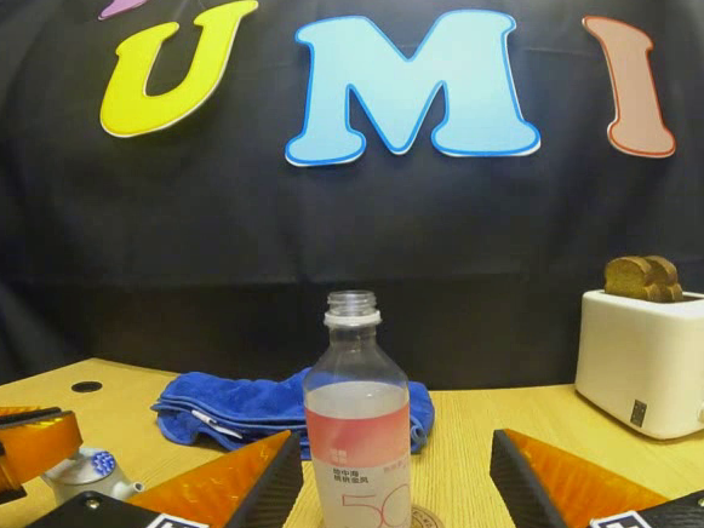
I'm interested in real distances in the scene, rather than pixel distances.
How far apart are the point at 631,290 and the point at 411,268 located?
11.18 inches

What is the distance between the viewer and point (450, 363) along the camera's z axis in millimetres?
509

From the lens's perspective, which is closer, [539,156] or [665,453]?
[665,453]

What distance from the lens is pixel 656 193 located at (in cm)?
45.2

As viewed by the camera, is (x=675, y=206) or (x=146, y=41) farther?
(x=146, y=41)

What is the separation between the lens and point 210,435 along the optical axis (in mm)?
350

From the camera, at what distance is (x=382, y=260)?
52.9 cm

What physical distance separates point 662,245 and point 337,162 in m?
0.507

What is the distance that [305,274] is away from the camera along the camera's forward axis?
1.817ft

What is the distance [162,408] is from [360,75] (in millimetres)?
599

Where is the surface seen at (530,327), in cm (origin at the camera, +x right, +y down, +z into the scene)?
(24.0, 9.8, 48.5)

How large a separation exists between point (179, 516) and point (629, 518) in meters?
0.114

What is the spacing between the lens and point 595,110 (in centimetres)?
47.4

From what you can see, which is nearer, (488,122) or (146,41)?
(488,122)

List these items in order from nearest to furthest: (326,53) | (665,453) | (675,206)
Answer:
(665,453) < (675,206) < (326,53)

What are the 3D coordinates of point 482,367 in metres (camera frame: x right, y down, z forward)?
(0.178, 0.162, 0.499)

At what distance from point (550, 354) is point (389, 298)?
244 millimetres

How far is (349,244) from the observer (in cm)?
54.0

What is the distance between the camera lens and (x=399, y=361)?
52.3 cm

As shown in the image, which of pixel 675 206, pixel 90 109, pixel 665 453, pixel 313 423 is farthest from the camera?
pixel 90 109

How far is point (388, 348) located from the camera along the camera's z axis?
0.527 meters

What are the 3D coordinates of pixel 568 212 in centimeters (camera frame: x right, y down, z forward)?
(29.7, -8.3, 47.8)

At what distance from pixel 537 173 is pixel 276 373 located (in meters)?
0.505
